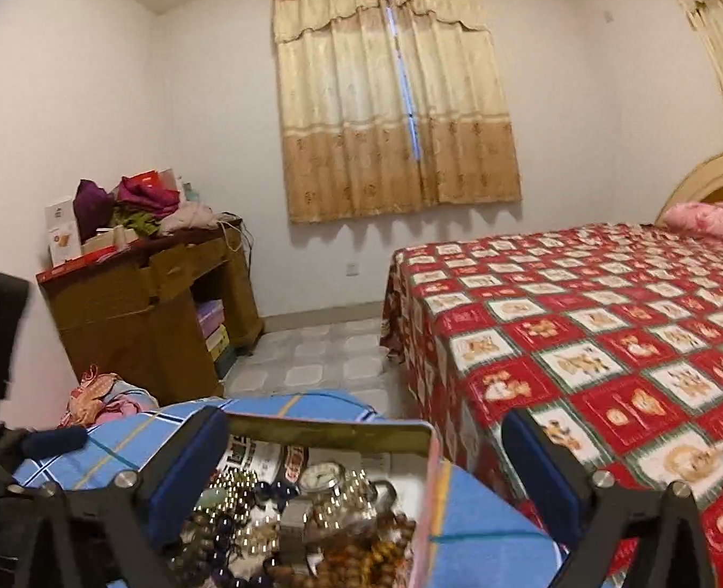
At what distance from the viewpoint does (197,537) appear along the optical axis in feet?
0.488

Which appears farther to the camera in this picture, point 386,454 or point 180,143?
point 180,143

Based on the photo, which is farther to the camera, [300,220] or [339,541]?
[300,220]

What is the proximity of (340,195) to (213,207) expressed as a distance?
84.2cm

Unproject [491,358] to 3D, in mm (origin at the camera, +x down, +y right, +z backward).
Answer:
(77, 158, -371)

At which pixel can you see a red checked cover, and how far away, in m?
(613, 357), 0.288 m

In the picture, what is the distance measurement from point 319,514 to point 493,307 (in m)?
0.447

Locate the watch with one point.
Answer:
(321, 478)

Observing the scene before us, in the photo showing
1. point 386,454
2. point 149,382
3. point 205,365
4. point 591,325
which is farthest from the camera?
point 205,365

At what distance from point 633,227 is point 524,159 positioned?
93.4cm

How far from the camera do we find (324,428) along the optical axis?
8.43 inches

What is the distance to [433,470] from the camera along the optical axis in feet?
0.498

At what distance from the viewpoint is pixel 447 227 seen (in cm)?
205.6

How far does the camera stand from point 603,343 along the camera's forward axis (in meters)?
0.319

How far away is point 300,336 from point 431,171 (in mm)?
1316

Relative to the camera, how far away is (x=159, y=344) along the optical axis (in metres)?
0.976

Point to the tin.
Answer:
(428, 464)

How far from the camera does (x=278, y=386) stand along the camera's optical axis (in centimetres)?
149.9

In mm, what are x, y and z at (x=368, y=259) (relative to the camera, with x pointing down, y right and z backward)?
(-224, 46, -2108)

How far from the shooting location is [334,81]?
5.693 ft

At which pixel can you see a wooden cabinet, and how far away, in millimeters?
(158,298), 966 millimeters
